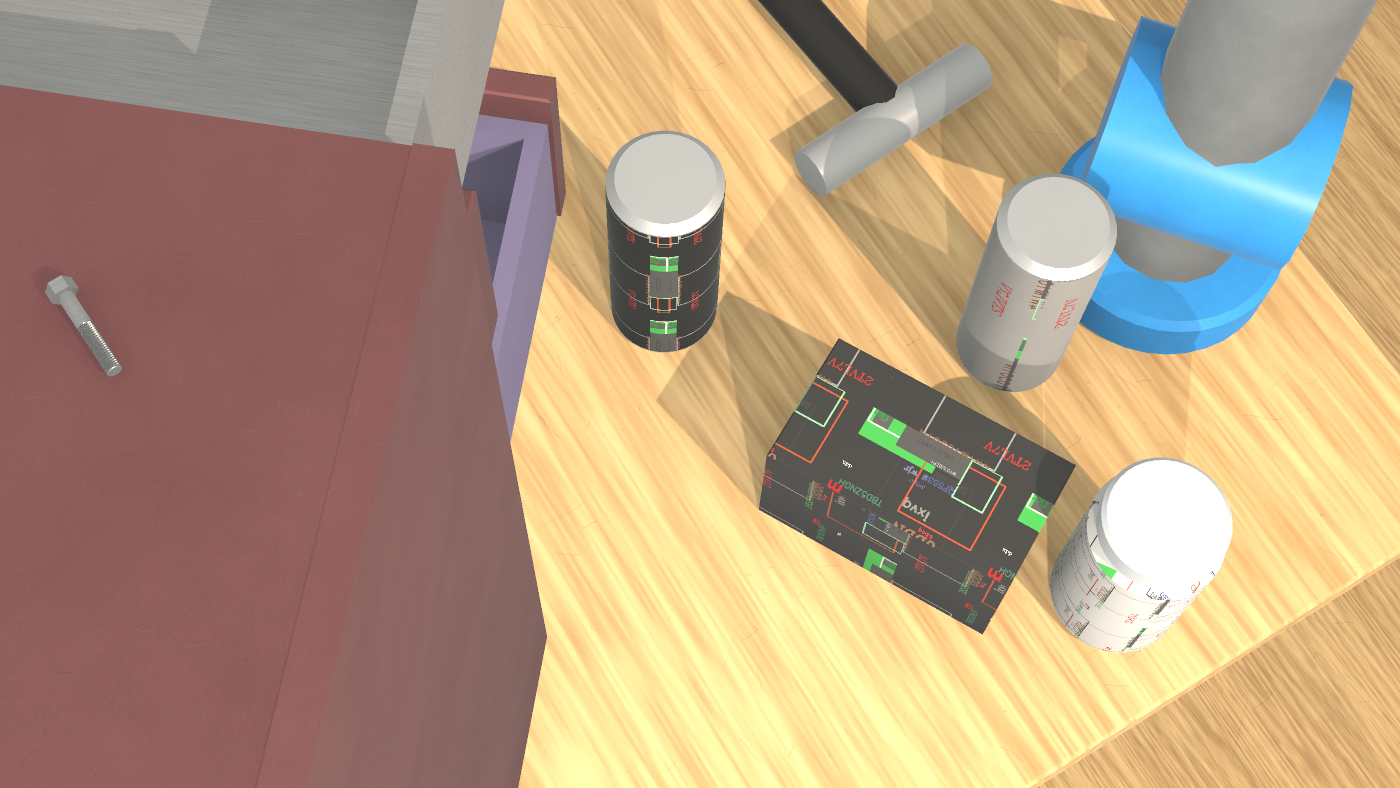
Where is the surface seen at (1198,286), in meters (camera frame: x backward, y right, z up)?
(-0.960, 0.243, 0.052)

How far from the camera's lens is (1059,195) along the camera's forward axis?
0.865m

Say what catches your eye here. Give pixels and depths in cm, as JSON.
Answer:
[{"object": "bolt", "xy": [68, 300], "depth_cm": 47.5}, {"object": "box", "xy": [911, 485], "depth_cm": 87.4}]

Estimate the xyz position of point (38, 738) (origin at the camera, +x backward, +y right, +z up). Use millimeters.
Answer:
(-439, -148, -77)

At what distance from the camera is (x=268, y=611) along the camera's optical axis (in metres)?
0.451

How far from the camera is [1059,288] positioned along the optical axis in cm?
86.1

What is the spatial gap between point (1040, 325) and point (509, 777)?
12.29 inches

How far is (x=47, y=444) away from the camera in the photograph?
1.529 feet

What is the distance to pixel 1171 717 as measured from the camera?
1.580m

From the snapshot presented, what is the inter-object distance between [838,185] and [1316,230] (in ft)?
2.913

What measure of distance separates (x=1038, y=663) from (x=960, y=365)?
15.5 cm

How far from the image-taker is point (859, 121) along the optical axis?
1.002 meters

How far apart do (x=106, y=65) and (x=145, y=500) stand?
0.732 ft

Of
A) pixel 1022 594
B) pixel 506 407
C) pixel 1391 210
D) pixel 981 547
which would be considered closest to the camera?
pixel 506 407

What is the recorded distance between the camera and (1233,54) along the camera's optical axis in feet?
2.640

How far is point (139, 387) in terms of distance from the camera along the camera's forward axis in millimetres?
472

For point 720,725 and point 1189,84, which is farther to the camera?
point 720,725

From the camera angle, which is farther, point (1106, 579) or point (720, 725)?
point (720, 725)
